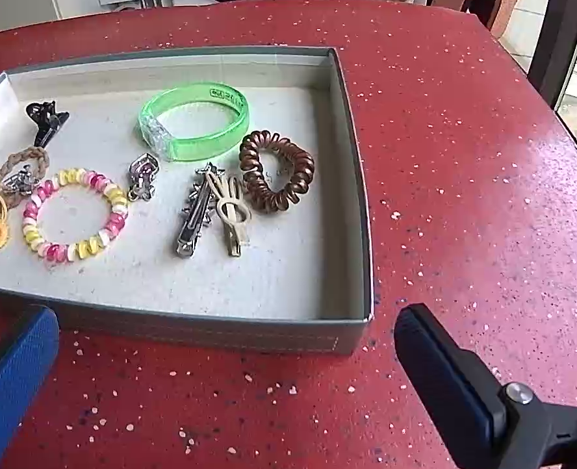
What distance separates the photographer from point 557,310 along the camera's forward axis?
18.2 centimetres

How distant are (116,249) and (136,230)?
0.016 m

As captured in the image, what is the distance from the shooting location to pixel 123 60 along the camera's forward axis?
0.892 ft

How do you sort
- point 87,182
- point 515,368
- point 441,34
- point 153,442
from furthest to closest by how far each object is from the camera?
1. point 441,34
2. point 87,182
3. point 515,368
4. point 153,442

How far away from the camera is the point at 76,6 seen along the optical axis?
95.1 centimetres

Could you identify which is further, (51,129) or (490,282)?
(51,129)

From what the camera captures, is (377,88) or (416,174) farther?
(377,88)

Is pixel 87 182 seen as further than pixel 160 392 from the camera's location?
Yes

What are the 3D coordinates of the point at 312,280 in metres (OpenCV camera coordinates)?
(0.012, 0.022, 0.191)

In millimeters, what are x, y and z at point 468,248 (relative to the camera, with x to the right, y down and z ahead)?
(101, 10, 207)

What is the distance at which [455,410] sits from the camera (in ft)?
0.262

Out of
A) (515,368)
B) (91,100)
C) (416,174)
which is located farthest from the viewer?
(91,100)

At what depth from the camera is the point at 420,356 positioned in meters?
0.098

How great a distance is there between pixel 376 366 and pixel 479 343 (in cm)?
5.4

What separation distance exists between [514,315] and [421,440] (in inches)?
3.20

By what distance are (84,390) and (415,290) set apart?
0.164 m

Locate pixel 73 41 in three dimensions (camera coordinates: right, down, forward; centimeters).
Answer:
(-24.3, -22.1, 37.0)

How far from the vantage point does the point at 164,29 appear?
37.4 centimetres

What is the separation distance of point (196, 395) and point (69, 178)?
0.508 ft

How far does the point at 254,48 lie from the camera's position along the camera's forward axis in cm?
26.9

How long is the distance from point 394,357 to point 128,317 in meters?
0.116

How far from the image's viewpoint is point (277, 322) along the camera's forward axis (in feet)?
0.468

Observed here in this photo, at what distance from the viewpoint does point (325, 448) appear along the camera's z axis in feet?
0.484
